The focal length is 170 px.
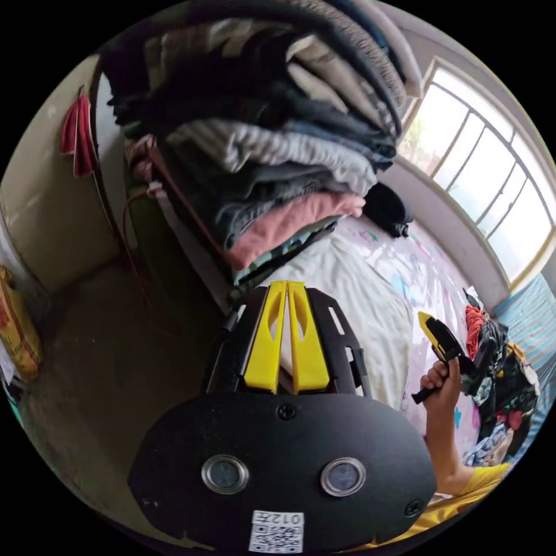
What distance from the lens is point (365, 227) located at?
2.863 feet

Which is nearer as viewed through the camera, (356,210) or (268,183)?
(268,183)

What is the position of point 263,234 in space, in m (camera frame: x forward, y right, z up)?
(0.246, -0.022, 0.065)

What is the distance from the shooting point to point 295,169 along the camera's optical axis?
0.19 meters

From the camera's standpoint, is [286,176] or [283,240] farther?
[283,240]

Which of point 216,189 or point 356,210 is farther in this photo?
point 356,210

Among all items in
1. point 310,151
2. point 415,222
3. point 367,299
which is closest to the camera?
point 310,151

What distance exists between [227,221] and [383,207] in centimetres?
109.5

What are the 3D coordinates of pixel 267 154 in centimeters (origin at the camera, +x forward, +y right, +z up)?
(14.0, -1.0, 12.1)

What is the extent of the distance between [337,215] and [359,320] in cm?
27.8

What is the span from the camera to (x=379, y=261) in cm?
69.0

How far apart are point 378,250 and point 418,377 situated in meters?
0.61

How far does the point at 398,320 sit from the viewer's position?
1.235 feet

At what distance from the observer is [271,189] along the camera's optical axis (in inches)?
7.64

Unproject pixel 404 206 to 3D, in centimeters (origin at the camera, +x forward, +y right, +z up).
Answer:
(83.3, 80.1, 46.3)

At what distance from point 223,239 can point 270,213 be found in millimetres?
97

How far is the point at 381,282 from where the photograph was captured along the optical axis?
0.46m

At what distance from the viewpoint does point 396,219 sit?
0.89 metres

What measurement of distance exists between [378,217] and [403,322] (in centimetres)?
84.1

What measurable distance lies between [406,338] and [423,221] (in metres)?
2.44

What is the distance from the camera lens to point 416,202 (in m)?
1.76

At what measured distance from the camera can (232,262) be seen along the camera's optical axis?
9.31 inches

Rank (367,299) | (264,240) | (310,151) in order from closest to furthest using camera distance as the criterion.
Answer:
(310,151), (264,240), (367,299)
